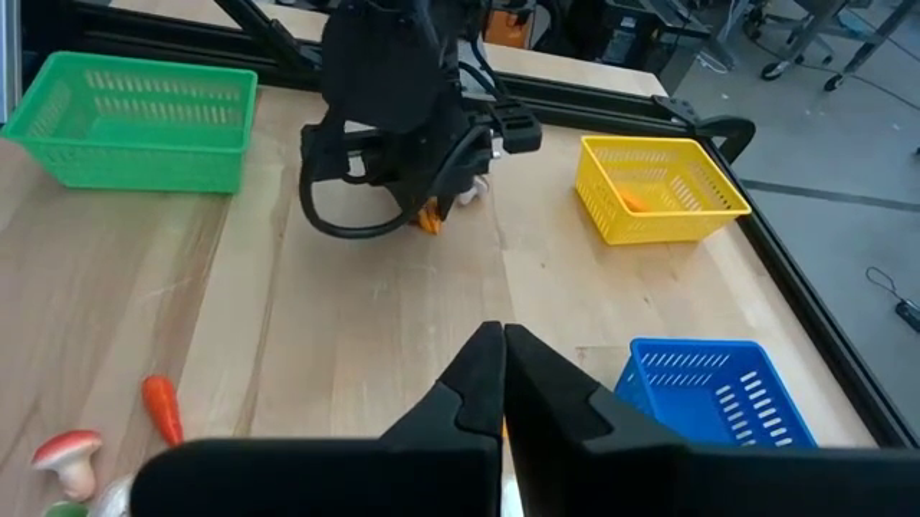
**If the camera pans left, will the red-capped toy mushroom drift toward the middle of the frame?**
yes

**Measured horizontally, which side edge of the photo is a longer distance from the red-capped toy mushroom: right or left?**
right

